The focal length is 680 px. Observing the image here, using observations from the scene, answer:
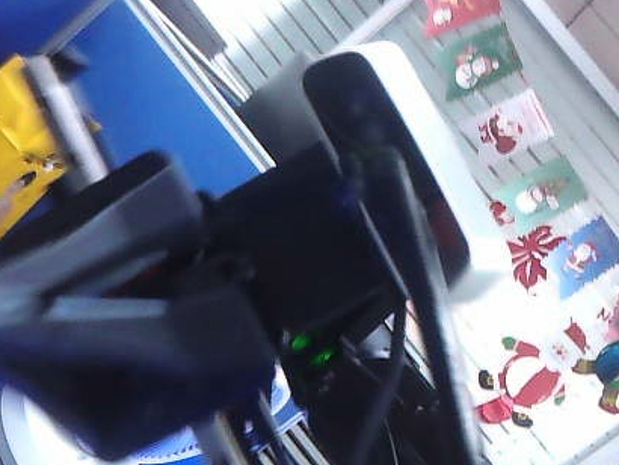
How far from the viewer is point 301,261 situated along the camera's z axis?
0.204 m

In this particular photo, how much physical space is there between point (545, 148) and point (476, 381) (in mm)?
730

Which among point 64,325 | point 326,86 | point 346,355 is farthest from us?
point 346,355

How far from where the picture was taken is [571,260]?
2.056 m

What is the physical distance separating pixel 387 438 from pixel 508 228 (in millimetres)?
1831

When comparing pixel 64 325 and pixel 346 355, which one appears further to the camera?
pixel 346 355

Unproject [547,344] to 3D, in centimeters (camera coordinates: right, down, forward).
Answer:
(70.4, 33.4, 203.4)

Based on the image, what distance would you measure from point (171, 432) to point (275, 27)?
2.150 m

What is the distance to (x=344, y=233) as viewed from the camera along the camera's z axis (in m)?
0.199

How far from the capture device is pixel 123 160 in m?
0.913

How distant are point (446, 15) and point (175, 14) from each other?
1.048 m

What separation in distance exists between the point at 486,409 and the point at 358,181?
1.994 metres

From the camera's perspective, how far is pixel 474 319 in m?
2.061

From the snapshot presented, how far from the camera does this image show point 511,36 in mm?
2144

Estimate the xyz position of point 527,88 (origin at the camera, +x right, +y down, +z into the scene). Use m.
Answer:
(0.659, -0.434, 2.125)

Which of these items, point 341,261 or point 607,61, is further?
point 607,61

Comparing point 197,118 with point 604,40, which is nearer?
point 197,118

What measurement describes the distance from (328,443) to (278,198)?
14.2 cm

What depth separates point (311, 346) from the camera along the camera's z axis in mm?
298

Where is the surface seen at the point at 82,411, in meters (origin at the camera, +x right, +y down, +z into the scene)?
(-0.062, 0.048, 0.182)

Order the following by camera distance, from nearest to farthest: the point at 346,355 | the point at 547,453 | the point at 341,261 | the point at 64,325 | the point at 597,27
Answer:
the point at 64,325 < the point at 341,261 < the point at 346,355 < the point at 547,453 < the point at 597,27

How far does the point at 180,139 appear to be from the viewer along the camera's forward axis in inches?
35.65

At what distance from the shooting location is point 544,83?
212.3cm
